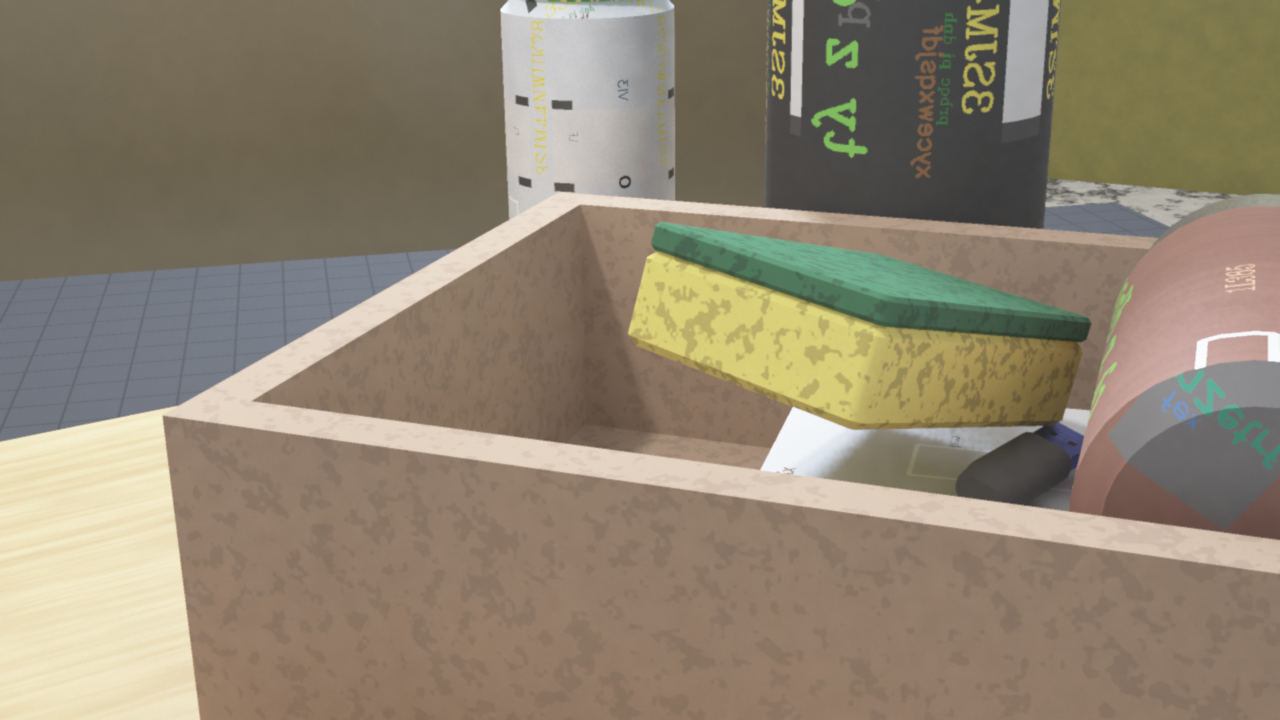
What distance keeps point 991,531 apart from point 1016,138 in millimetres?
224

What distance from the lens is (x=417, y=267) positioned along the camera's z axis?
68.0 cm

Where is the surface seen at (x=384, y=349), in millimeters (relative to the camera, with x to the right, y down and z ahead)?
(-60, -2, 367)

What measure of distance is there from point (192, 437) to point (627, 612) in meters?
0.095

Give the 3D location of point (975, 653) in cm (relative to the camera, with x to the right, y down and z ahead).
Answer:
(5.7, 5.0, 26.4)

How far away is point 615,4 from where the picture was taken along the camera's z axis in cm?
52.4

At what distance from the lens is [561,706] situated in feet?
0.978

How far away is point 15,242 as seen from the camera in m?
0.792

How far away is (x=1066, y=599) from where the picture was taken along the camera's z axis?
10.02 inches

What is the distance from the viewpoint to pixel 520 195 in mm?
553

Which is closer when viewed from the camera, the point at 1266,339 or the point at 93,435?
the point at 1266,339

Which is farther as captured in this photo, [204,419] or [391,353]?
[391,353]

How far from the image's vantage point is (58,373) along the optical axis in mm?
556

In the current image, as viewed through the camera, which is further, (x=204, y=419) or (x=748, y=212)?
(x=748, y=212)

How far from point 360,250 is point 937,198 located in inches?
17.69

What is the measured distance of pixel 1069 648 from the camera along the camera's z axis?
257mm

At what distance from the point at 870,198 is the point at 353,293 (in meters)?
0.267
